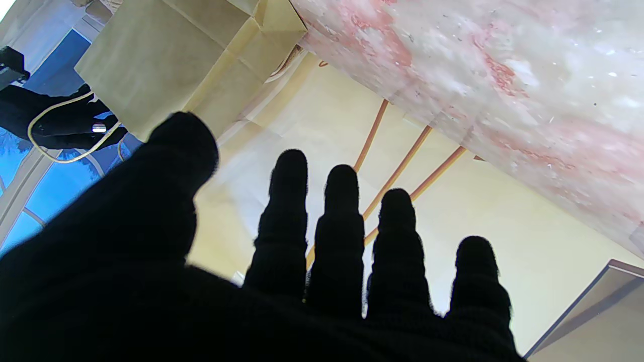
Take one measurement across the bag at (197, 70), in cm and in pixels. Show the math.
True size ≈ 28.7 cm
Edge pixels: (76, 70), (273, 70)
Apparent size = 273 - 76 = 197 px
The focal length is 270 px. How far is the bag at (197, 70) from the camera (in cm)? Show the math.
Distance = focal length * true size / apparent size = 270 * 28.7 / 197 = 39.3 cm
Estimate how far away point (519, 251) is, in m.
0.40
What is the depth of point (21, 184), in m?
0.64
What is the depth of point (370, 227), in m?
0.50
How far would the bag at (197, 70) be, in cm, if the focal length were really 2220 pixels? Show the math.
Distance = focal length * true size / apparent size = 2220 * 28.7 / 197 = 323.4 cm
